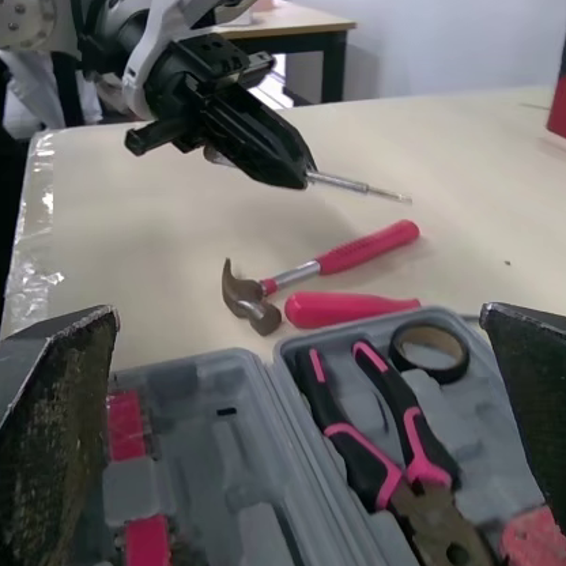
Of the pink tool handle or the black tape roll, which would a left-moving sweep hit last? the pink tool handle
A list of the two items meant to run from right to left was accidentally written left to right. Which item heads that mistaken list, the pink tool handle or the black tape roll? the pink tool handle
